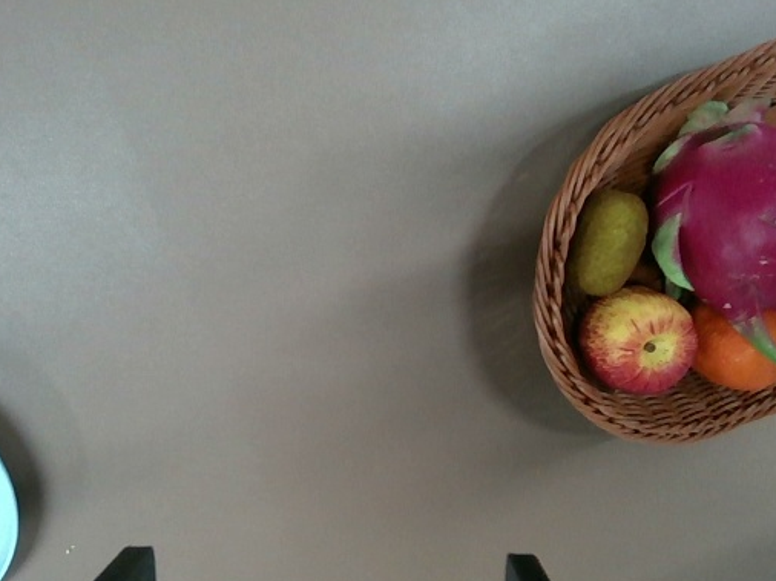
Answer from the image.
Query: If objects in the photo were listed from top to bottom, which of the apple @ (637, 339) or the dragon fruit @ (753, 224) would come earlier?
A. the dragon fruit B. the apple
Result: A. the dragon fruit
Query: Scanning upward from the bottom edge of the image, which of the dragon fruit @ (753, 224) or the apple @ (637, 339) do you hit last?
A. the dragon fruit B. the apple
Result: A. the dragon fruit
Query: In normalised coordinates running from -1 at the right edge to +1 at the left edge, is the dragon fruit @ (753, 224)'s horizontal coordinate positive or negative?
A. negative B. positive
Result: A. negative
